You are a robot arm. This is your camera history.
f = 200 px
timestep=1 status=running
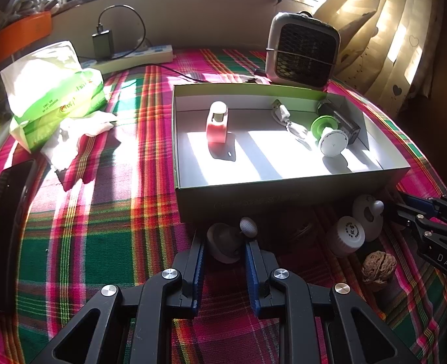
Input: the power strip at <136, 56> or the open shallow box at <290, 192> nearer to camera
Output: The open shallow box is the nearer one.
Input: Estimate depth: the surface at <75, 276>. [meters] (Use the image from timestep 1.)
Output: I'd estimate 0.099 meters.
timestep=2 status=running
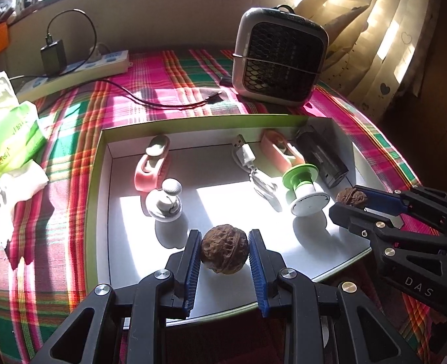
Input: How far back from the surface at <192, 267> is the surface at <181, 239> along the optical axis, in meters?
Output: I'd say 0.048 meters.
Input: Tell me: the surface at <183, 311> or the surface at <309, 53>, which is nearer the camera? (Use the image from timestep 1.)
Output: The surface at <183, 311> is the nearer one.
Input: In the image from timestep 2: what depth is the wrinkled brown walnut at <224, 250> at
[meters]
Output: 0.107 meters from the camera.
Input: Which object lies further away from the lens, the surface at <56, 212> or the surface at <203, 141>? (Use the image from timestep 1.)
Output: The surface at <203, 141> is deeper.
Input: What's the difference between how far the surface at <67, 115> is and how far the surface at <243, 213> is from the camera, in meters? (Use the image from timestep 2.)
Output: That's about 0.052 meters.
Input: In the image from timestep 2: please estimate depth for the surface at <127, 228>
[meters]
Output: 0.132 meters.
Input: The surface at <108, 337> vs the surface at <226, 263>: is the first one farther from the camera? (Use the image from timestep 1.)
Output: no
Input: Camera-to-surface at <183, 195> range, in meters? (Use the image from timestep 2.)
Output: Looks like 0.156 meters.
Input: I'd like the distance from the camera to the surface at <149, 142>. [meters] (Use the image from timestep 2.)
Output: The surface at <149, 142> sits about 0.168 meters away.
